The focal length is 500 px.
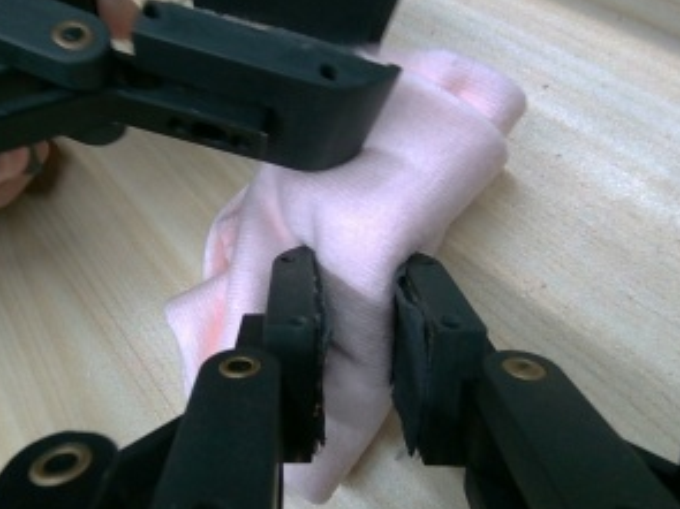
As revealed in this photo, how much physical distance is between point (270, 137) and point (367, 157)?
1.7 cm

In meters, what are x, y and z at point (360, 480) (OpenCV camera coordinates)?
(0.004, 0.050, 0.111)

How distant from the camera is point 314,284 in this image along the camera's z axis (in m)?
0.082

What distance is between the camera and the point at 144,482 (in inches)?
2.24

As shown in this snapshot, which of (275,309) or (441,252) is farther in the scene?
(441,252)

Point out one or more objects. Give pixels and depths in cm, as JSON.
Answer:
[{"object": "small soft pink cloth", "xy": [376, 215], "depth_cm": 8.4}]

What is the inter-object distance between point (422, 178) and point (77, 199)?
128 millimetres

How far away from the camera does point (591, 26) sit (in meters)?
0.120

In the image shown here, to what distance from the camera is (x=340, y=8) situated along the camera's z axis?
0.089 metres

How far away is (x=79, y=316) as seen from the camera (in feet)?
0.489

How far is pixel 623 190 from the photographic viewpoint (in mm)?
109

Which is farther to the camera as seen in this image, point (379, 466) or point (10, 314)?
point (10, 314)

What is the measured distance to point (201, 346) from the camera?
10.4cm

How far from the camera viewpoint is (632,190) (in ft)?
0.355

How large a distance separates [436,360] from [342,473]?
40 mm

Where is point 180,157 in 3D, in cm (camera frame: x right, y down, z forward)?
(-4.9, -3.0, 15.1)

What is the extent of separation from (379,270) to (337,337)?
0.57 inches

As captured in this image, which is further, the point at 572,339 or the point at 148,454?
the point at 572,339
